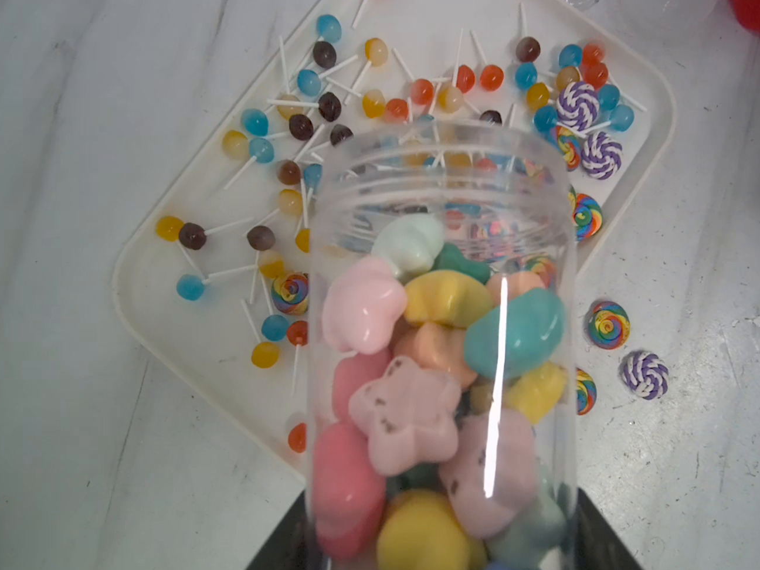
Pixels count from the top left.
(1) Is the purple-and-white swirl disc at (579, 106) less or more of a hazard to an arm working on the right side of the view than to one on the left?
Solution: more
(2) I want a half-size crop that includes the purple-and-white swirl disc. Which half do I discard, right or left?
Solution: left
